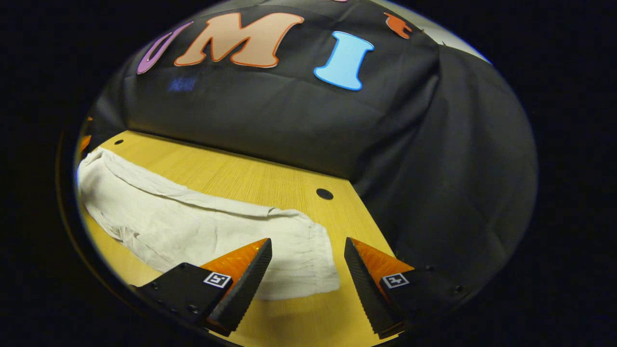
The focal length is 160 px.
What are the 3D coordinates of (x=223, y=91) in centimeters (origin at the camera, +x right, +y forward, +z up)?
(-27.0, 36.1, 30.7)

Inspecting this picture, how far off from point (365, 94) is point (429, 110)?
436 mm

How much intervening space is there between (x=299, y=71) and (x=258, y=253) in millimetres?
469

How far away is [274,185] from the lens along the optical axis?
1.288 ft

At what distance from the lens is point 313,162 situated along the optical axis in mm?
533

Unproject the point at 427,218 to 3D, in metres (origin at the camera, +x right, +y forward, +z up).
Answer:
(0.462, 0.451, -0.182)

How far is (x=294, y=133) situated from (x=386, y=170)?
1.453 feet

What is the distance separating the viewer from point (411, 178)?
590 millimetres

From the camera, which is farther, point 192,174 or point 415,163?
point 415,163

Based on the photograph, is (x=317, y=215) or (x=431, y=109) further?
(x=431, y=109)

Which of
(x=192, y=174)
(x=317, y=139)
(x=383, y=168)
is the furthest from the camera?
(x=383, y=168)

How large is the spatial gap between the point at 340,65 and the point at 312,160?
1.242ft

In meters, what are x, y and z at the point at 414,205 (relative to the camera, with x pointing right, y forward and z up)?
(0.450, 0.541, -0.135)

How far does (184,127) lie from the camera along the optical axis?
40.1cm

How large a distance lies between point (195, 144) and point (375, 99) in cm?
65.5

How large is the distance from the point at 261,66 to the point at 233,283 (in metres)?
0.518

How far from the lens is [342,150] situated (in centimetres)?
51.8

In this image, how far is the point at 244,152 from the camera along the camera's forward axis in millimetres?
474

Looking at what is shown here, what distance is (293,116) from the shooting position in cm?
41.9

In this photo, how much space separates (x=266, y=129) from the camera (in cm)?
43.3

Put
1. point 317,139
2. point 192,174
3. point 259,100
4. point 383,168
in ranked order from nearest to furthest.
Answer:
point 192,174
point 259,100
point 317,139
point 383,168

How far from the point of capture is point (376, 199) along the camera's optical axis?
0.701 meters

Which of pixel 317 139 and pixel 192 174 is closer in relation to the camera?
pixel 192 174
